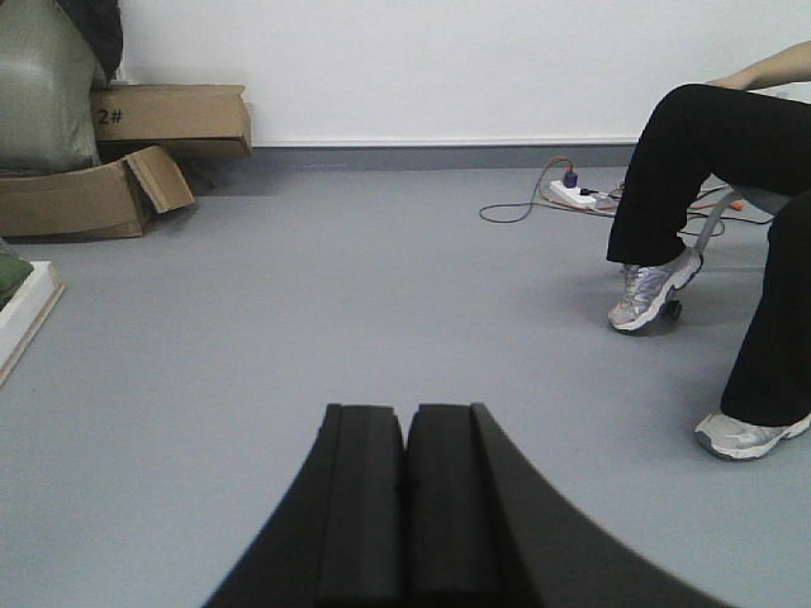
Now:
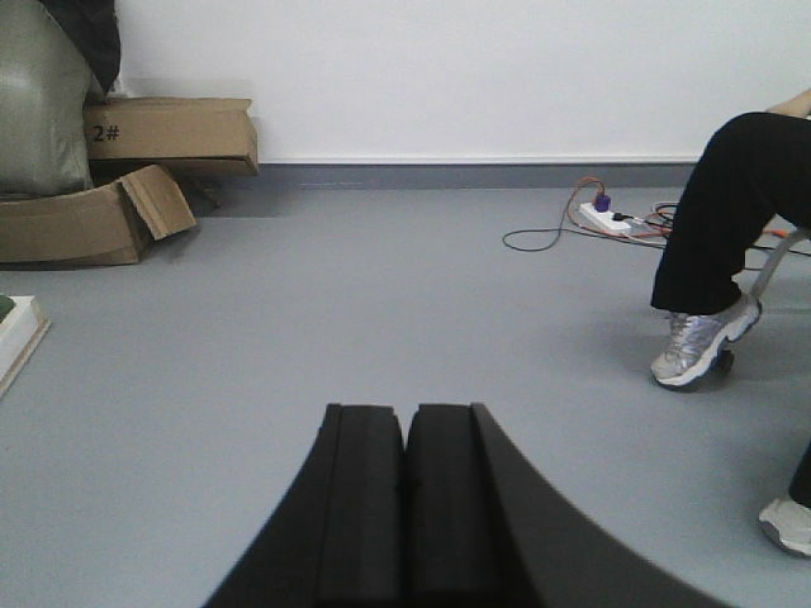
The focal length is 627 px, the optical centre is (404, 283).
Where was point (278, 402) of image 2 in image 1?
[277, 349]
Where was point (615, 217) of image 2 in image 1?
[582, 192]
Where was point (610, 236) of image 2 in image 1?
[577, 209]
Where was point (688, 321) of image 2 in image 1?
[639, 272]
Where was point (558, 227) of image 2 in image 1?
[529, 201]
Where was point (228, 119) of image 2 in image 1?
[223, 103]
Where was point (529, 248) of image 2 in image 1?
[503, 220]
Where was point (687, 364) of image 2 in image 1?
[639, 310]
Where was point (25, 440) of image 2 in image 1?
[52, 382]
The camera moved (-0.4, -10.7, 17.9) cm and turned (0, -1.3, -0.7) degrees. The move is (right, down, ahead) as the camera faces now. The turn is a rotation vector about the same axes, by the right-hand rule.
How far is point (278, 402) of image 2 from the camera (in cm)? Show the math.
Same point in image 1: (277, 349)
Lens distortion: small
Corrected for the turn = (277, 349) rotated by (0, 1.3, 0.7) degrees = (291, 347)
Disparity in y = 347 - 402 = -55 px
Pixels from centre = 347 - 283 = 64 px
Depth = (focal length · move down - pixels from centre · move ahead) / disparity = (627 · (-10.7) - 64 · 17.9) / (-55) = (-6708.9 - 1145.6) / (-55) = -7854.5 / (-55) = 142.8 cm
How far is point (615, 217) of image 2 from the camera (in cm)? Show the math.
Same point in image 1: (582, 192)
Lens distortion: small
Corrected for the turn = (582, 192) rotated by (0, 1.3, 0.7) degrees = (599, 194)
Disparity in y = 194 - 217 = -23 px
Pixels from centre = 194 - 283 = -89 px
Depth = (focal length · move down - pixels from centre · move ahead) / disparity = (627 · (-10.7) - (-89) · 17.9) / (-23) = (-6708.9 - (-1593.1)) / (-23) = -5115.8 / (-23) = 222.4 cm
